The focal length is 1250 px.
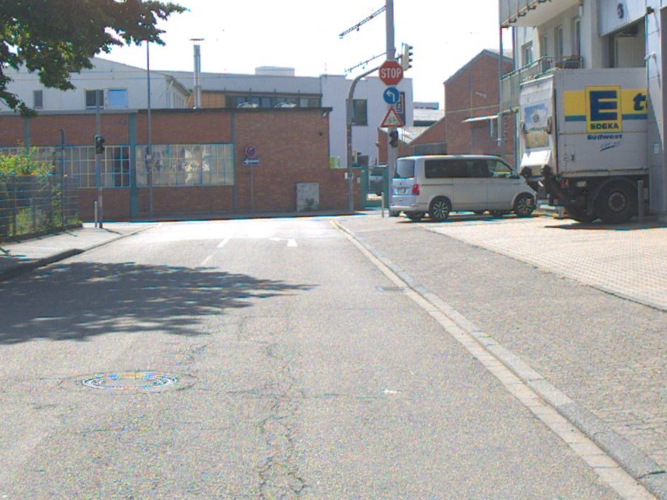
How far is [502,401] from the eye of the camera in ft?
28.8

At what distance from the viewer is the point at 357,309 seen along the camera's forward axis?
14.8 m

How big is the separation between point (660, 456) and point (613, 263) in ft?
40.3

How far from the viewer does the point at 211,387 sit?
9.16 meters

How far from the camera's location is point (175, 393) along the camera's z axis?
895 centimetres

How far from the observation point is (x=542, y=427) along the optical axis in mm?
7755

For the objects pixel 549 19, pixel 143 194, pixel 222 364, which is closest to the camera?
pixel 222 364

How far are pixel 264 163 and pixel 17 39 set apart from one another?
38652mm

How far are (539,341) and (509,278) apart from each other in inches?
252

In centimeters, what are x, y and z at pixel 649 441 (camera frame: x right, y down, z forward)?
(179, 103, 719)

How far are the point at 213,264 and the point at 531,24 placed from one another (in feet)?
70.9

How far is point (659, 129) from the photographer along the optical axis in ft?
96.0

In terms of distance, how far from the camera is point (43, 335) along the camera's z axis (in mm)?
12589

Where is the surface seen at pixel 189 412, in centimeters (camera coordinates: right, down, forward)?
(-94, 101, 822)

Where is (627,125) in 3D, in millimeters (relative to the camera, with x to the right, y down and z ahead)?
(7117, -2878, 30315)

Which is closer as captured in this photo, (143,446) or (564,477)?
(564,477)

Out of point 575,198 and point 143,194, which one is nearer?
point 575,198

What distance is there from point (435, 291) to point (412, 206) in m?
21.8

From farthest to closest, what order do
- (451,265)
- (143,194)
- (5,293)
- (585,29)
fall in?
(143,194) → (585,29) → (451,265) → (5,293)

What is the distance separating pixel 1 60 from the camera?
25284mm

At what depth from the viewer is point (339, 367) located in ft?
33.1

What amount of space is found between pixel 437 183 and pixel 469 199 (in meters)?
1.20

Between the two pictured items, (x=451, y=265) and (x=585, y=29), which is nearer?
(x=451, y=265)
